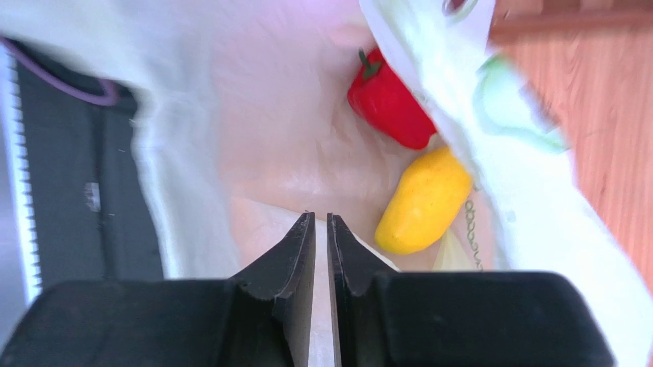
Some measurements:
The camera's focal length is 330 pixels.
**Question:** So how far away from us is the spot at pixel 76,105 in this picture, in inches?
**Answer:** 11.3

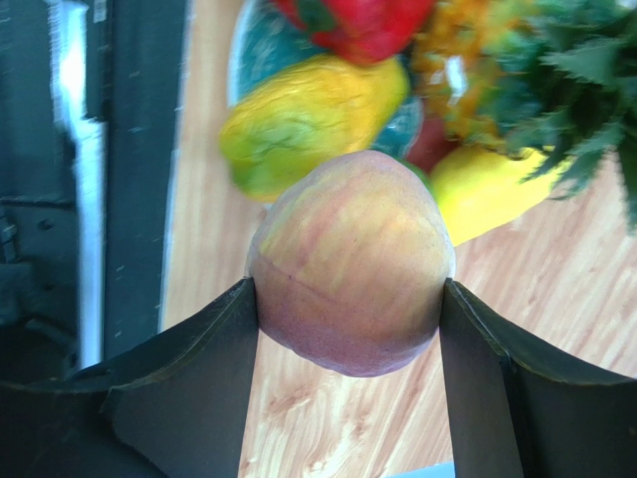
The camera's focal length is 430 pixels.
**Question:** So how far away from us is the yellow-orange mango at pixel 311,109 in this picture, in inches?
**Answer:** 7.4

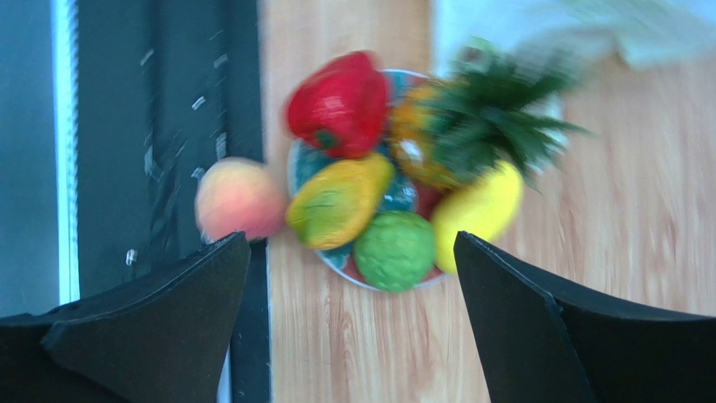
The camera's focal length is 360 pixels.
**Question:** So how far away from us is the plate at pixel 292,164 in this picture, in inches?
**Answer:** 12.7

